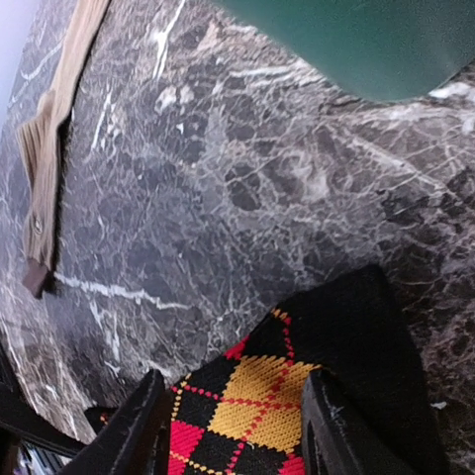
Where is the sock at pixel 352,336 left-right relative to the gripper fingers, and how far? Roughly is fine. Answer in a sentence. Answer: The side-to-side move that centers the gripper on the sock at pixel 352,336 is 0.03 m to the right.
